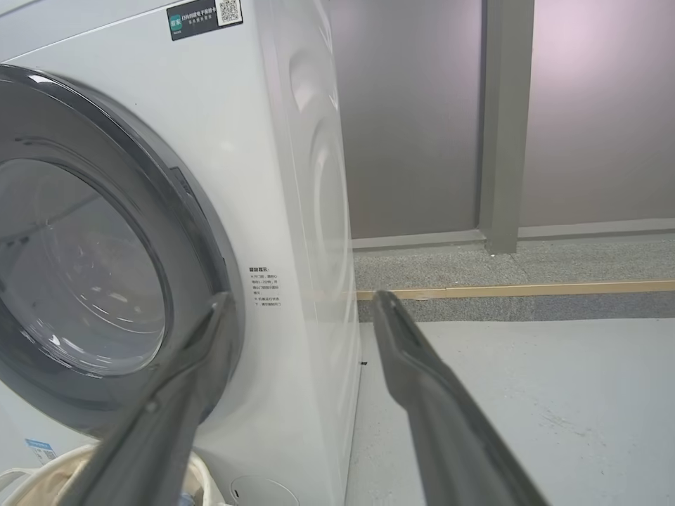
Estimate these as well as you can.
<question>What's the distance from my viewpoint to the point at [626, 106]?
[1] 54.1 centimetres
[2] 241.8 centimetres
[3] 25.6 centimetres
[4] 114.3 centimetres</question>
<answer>4</answer>
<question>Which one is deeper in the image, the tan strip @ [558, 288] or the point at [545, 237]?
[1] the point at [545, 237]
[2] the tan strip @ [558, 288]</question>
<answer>1</answer>
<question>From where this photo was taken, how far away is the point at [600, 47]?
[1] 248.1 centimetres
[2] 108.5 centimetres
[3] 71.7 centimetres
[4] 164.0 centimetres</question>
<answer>2</answer>
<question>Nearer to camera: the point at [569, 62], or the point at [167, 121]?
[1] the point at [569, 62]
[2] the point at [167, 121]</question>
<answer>2</answer>
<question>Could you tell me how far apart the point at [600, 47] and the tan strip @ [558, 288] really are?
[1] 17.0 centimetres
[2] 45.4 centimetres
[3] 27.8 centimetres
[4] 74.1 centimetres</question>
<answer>4</answer>
